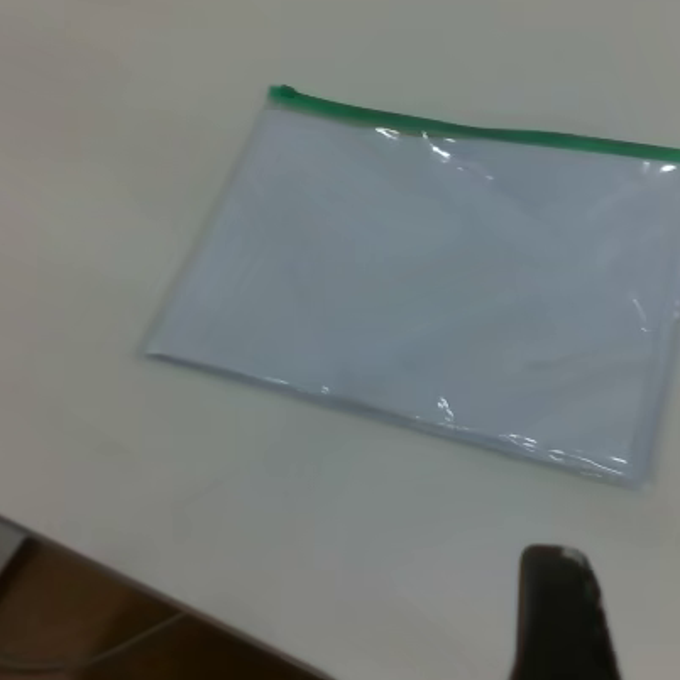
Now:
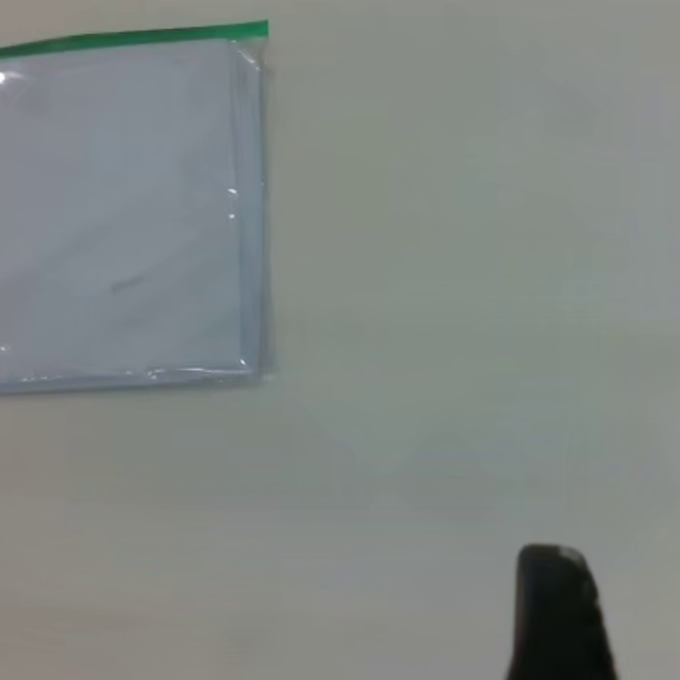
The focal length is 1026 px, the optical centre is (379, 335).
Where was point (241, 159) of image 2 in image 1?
[670, 278]
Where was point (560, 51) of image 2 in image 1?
out of view
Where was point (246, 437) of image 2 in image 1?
[614, 536]
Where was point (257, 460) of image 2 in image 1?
[619, 561]
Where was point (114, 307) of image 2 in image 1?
[527, 383]
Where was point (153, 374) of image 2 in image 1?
[546, 453]
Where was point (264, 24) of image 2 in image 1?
out of view
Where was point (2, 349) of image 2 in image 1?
[429, 393]
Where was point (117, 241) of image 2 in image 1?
[543, 325]
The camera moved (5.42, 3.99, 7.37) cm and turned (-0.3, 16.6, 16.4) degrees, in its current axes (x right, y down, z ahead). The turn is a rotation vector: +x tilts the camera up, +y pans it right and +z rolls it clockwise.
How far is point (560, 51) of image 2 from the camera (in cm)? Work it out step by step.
Same point in image 1: out of view, so can't triangulate
Estimated depth ≈ 64.7 cm
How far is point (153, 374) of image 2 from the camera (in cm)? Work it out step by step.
Same point in image 1: (546, 453)
Lens distortion: small
Without the rotation = (546, 453) rotated by (0.3, -16.6, -16.4) degrees = (276, 437)
Parallax in x = 276 - 153 = 123 px
Pixels from centre = 276 - 379 = -103 px
Depth = (focal length · move right - pixels from centre · move ahead) / parallax = (1026 · 5.42 - (-103) · 7.37) / 123 = (5560.92 - (-759.11)) / 123 = 6320.03 / 123 = 51.4 cm
